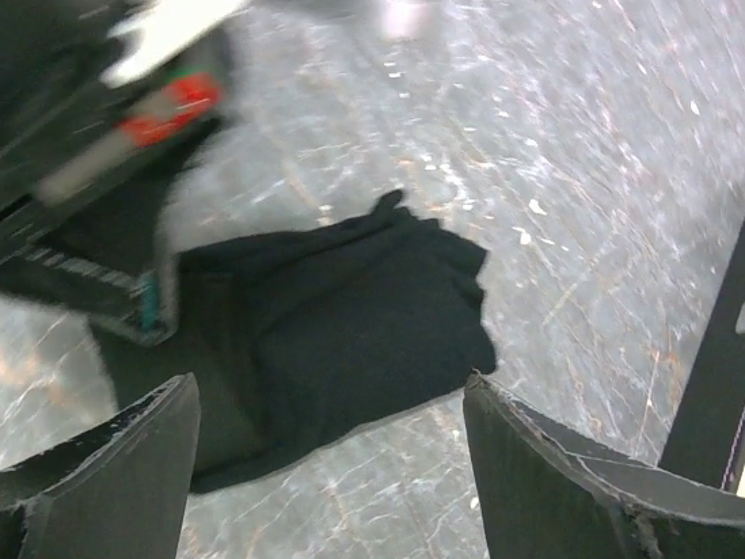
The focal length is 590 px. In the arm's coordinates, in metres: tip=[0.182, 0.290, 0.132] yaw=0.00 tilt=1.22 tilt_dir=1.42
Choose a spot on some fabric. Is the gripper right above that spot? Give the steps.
Fabric: pixel (330, 335)
Where the gripper would land: (234, 431)
Gap right in the image ≈ 0.042 m
Gap up in the image ≈ 0.045 m
Image right, in the arm's axes = (cos(yaw), sin(yaw)) = (cos(0.00), sin(0.00)) = (1.000, 0.000)
Image up, in the arm's axes = (-sin(yaw), cos(yaw)) = (0.000, 1.000)
Move = gap right × image right + gap up × image up = 0.042 × (1.000, 0.000) + 0.045 × (0.000, 1.000) = (0.042, 0.045) m
Goal = tip + move = (0.182, 0.290) + (0.042, 0.045) = (0.224, 0.335) m
Distance to move = √(0.042² + 0.045²) = 0.062 m
Lined up (within 0.02 m)? 0.062 ≥ 0.02, so no
